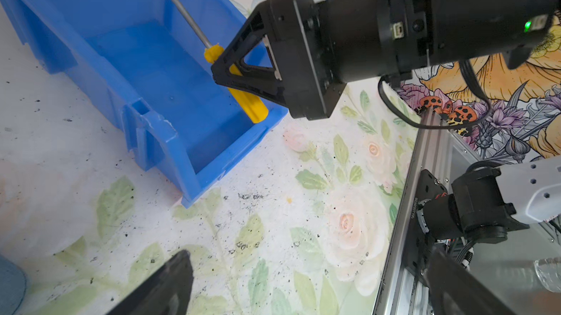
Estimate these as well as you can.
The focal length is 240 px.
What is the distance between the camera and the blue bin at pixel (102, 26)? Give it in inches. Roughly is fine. 11
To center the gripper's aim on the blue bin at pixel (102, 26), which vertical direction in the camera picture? up
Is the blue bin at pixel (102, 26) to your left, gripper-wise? Yep.
